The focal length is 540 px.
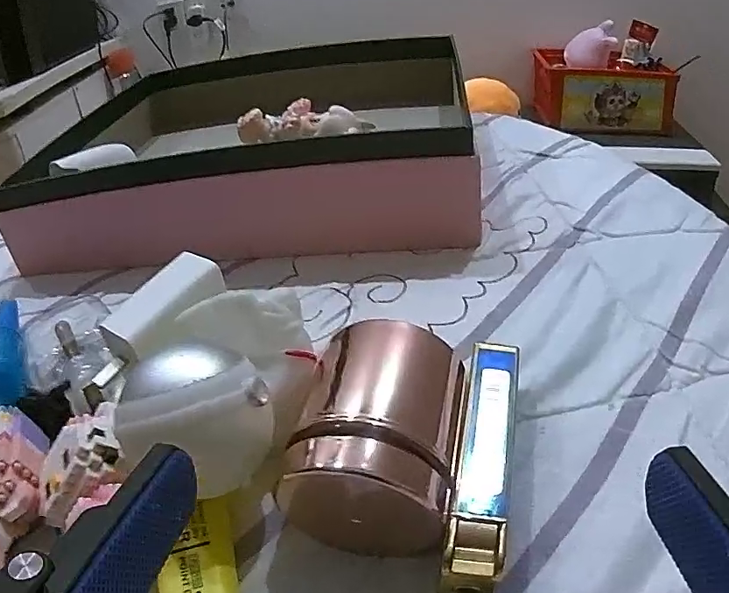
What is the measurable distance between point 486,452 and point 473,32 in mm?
1301

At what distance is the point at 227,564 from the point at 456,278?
14.9 cm

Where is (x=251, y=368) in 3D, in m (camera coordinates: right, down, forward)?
(-0.030, 0.019, 0.138)

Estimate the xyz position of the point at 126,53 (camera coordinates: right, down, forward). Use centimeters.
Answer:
(-63.4, -62.5, 121.1)

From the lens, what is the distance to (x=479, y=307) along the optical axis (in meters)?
0.213

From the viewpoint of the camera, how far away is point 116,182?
0.815 feet

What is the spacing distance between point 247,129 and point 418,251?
132mm

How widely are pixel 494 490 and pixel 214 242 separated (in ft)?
0.618

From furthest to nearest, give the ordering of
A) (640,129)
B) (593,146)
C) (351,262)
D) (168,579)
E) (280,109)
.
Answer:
(640,129)
(280,109)
(593,146)
(351,262)
(168,579)

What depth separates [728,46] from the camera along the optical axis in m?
1.107

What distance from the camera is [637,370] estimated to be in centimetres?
17.1

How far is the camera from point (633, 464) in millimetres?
142

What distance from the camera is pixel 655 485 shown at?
96 mm

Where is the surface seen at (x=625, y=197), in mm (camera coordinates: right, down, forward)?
(140, -54, 264)

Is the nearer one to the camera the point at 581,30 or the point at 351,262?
the point at 351,262

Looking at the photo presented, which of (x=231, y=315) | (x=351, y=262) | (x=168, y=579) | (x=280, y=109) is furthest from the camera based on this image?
(x=280, y=109)

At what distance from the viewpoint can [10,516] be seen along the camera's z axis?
0.438 feet

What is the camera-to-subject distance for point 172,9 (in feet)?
3.991

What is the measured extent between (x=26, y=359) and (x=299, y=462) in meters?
0.138

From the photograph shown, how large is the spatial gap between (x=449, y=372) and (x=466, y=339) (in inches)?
2.12

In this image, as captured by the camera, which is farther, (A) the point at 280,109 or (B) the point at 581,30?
(B) the point at 581,30

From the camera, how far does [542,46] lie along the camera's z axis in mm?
1209

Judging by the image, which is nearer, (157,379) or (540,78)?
(157,379)
